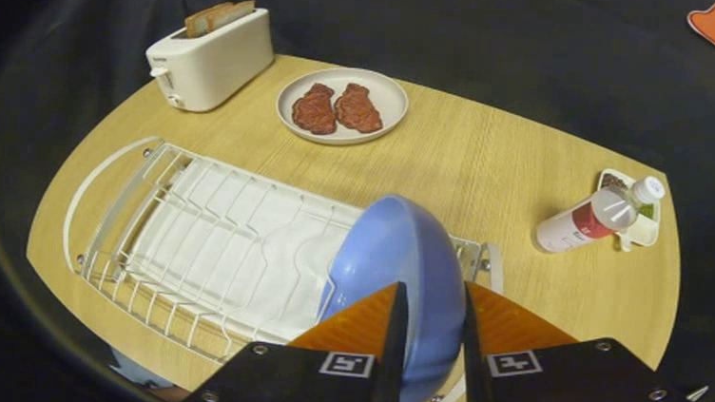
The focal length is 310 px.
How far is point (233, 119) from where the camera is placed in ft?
1.415

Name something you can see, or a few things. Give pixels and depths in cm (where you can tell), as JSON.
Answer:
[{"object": "white wire dish rack", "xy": [206, 244]}, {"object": "white toaster", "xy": [211, 61], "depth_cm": 36.3}, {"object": "blue plate", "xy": [396, 273]}, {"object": "bottle", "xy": [591, 218], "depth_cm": 25.0}, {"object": "small tray", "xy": [646, 230], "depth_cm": 34.6}, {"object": "wooden worktop", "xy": [492, 168], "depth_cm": 40.9}]

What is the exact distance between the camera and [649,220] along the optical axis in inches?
13.86

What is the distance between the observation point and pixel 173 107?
441 millimetres

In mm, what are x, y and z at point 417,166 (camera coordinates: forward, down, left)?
(408, -52, -80)

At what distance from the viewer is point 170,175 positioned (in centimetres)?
37.8

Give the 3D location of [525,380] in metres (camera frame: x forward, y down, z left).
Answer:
(0.059, 0.055, -0.039)

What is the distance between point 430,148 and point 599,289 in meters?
0.345

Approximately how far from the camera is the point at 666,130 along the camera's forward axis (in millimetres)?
349

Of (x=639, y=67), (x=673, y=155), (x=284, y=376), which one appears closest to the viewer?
(x=284, y=376)

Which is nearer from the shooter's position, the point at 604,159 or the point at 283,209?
the point at 283,209

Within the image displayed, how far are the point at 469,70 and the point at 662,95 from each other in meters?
0.353

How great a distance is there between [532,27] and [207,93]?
0.487 meters

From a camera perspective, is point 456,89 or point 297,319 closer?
point 297,319

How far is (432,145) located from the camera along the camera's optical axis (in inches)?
16.68

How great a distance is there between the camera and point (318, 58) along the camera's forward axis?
53.4cm

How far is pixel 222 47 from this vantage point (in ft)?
1.188

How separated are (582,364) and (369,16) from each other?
53.8 centimetres
